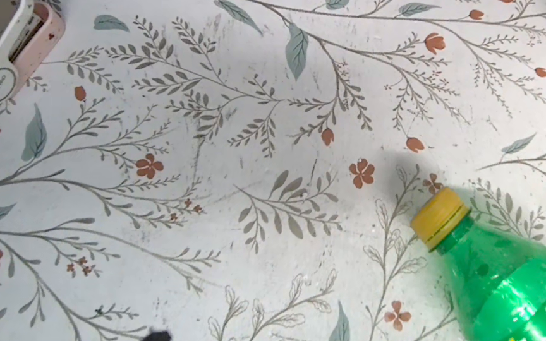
the point at column 119, row 123 farther than the point at column 342, row 324 by: 0.040 meters
the point at column 239, row 26 range from camera: 0.295 meters
the point at column 67, row 144 distance to camera: 0.286 meters
camera range to the point at column 122, row 146: 0.283 meters
Euclidean the point at column 10, row 301–the point at column 122, row 146: 0.090 meters
true distance the point at column 119, row 123 to the point at column 342, row 324: 0.175 meters
Euclidean distance the point at column 239, row 26 to the point at column 67, row 144: 0.123 meters
